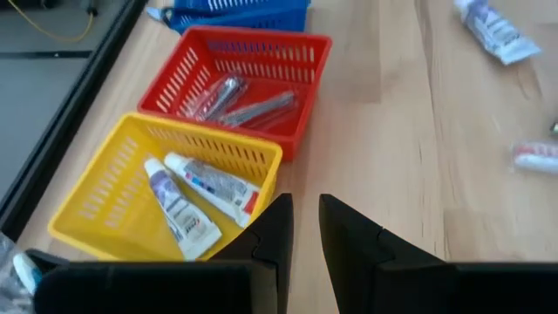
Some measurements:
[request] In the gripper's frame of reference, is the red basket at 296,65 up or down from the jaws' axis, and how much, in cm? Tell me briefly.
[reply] Move 4.7cm up.
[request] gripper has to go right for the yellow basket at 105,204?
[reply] No.
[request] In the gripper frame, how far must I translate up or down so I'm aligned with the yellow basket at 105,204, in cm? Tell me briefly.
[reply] The gripper should go 6.3cm down.
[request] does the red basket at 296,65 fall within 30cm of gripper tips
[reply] Yes.
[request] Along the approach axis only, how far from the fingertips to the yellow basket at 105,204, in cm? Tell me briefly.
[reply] 11.6cm more.
